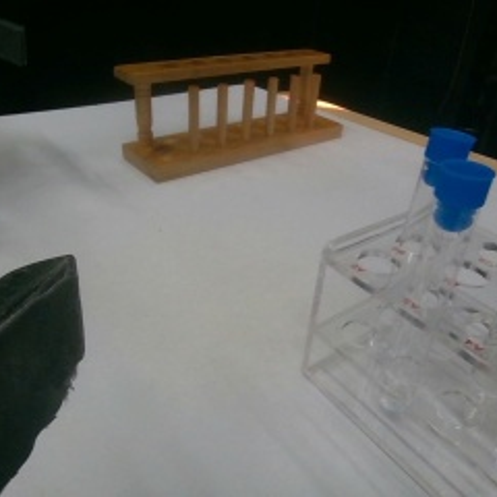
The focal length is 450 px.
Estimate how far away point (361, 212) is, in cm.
36.4
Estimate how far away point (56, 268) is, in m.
0.077
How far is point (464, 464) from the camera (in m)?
0.171
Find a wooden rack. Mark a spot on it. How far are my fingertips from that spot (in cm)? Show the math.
Where the fingertips would meet: pixel (289, 274), depth ≈ 11.2 cm
Wooden rack: pixel (172, 156), depth ≈ 40.4 cm
Forward = object depth - fingertip depth = 40.4 - 11.2 = 29.2 cm
Right of the fingertips ≈ -8.1 cm
Down from the fingertips ≈ -8.8 cm
Straight-line distance = √(forward² + right² + down²) = √(29.2² + (-8.1)² + (-8.8)²) = 31.6 cm
